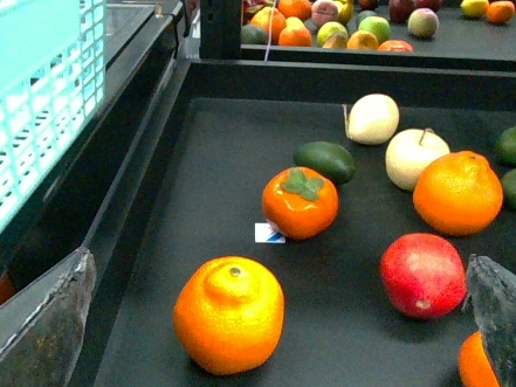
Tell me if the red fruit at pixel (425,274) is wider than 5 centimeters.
Yep.
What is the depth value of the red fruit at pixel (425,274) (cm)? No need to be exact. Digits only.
45
